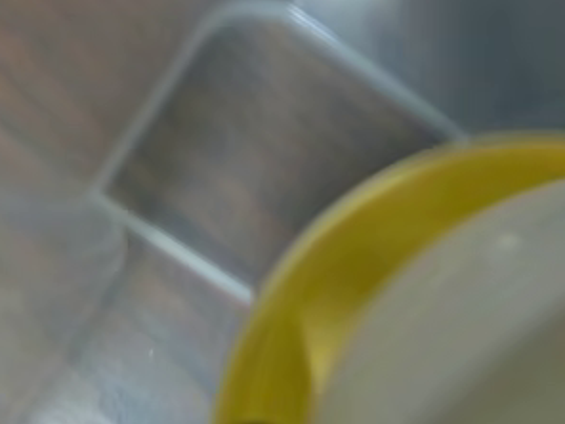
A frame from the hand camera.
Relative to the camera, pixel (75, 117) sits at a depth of 16.6 centimetres.
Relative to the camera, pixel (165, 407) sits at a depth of 16.5 centimetres.
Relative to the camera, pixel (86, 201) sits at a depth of 16.6 centimetres.
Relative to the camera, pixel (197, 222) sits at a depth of 16.8 centimetres.
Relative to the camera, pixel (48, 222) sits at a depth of 16.5 centimetres.
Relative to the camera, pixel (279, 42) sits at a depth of 17.2 centimetres.
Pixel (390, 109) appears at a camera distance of 17.4 centimetres.
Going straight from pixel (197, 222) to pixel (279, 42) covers 5.4 centimetres.
